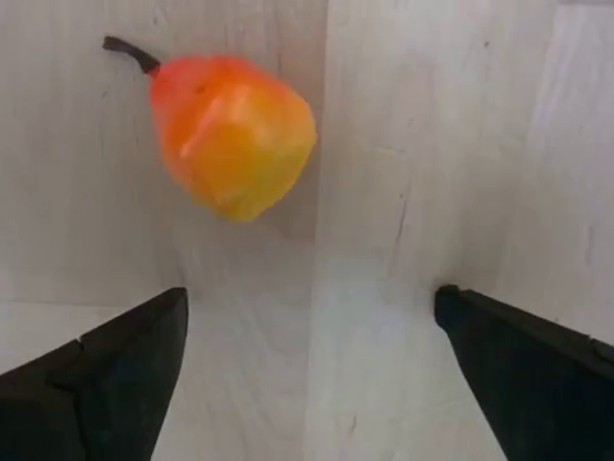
Input: Is pixel x=67, y=59 nearer the camera than pixel x=347, y=405, or is it the reverse?
Output: pixel x=67, y=59
Input: Estimate the camera's range to the small orange-red fruit at x=233, y=132. Report lengths in mm. Digits only.
Output: 74
Input: Give me the depth of pixel x=361, y=372. Report lengths in mm. Digits only.
Output: 115
